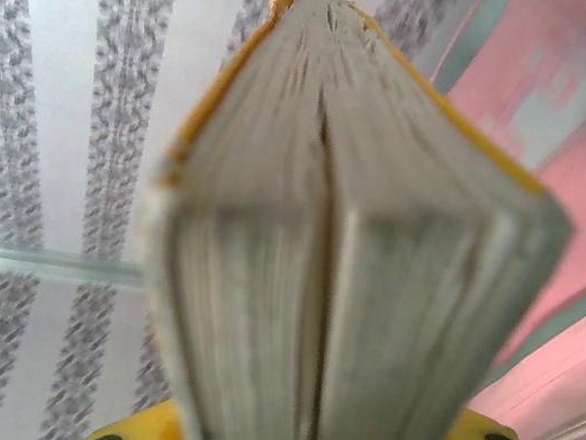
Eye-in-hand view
1. The surface at column 20, row 123 — depth?
Options: 56.8 cm | 100.6 cm | 316.2 cm | 178.4 cm
56.8 cm
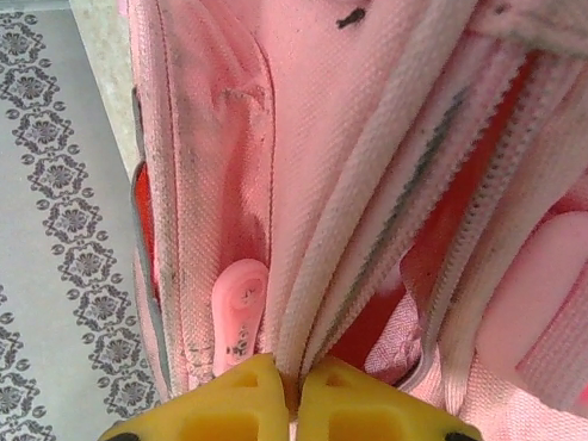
2. The surface at column 60, row 14 — depth?
Options: 31.8 cm | 60.6 cm
60.6 cm
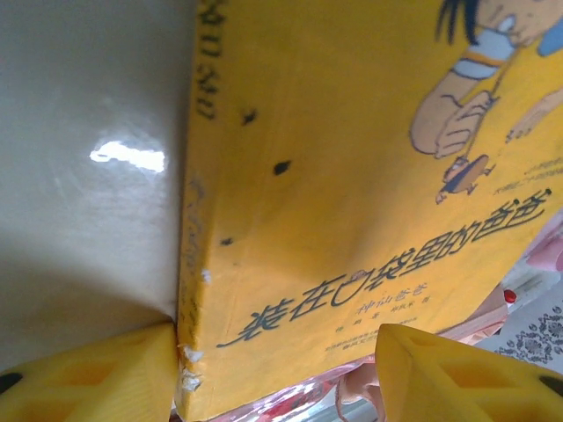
3. The surface at column 419, row 178 — depth?
Options: 4.8 cm | 22.1 cm | 7.9 cm | 13.2 cm
7.9 cm
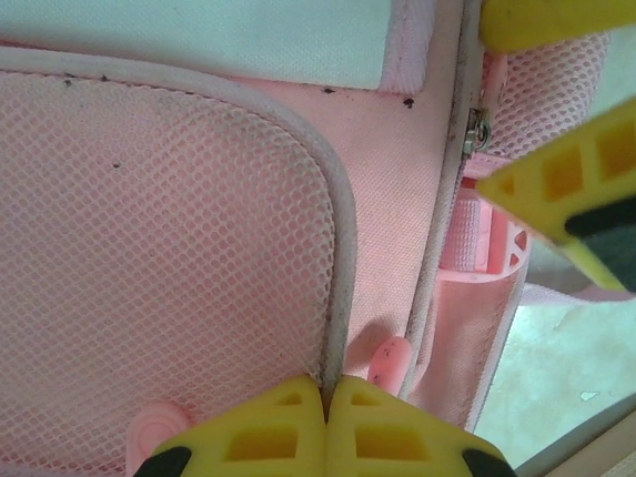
4. The surface at column 435, row 209 — depth?
Options: 18.6 cm | 40.6 cm | 27.5 cm | 12.6 cm
12.6 cm
